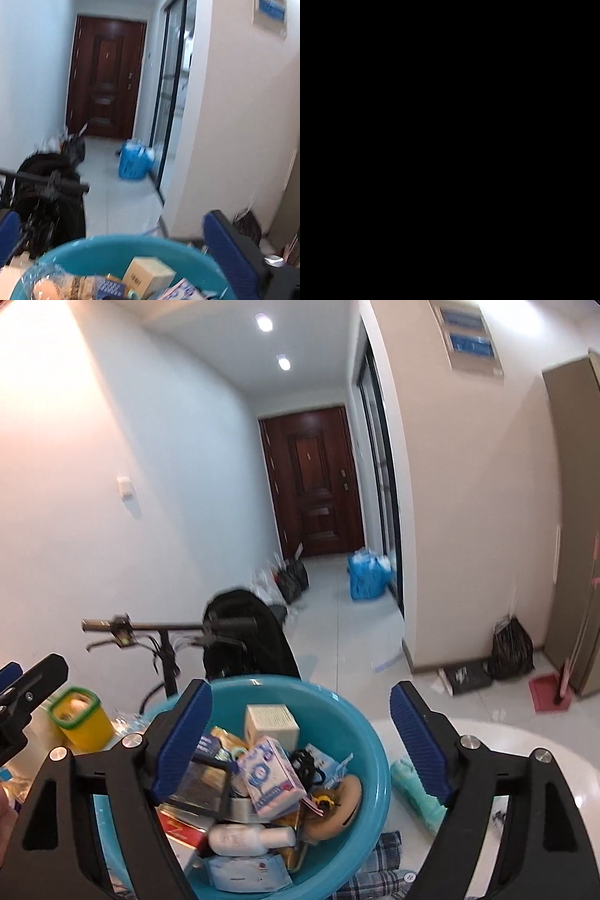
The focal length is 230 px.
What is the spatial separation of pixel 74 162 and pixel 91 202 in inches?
31.48

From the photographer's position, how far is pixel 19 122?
1.61 m

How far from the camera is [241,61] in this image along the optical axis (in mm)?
1347

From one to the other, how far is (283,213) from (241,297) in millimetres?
1984

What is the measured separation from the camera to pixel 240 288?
7.7cm

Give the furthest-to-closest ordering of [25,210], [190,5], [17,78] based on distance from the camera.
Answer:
[190,5] → [17,78] → [25,210]

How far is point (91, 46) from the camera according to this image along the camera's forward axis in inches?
138.74

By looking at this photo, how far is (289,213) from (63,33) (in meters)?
3.20

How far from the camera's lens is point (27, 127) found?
1.83 meters

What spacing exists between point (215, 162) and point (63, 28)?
2.51m

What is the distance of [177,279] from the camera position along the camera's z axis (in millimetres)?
379

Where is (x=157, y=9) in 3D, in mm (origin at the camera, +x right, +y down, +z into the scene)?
(183, -2057, 2992)

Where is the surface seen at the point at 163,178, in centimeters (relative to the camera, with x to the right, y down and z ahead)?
(14.6, 31.0, 253.4)

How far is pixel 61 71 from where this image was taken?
2936mm

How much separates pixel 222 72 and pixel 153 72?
189.9cm

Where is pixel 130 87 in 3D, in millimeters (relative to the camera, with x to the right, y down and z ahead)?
(-316, -1066, 3865)

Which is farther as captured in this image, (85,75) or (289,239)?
(85,75)

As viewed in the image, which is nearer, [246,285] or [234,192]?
[246,285]

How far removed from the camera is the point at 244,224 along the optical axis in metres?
1.60

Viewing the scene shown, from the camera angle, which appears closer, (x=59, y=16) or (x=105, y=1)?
(x=59, y=16)

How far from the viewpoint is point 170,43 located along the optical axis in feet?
8.31

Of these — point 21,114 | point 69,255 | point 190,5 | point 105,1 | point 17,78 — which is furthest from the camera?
point 105,1

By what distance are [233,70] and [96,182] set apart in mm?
1804
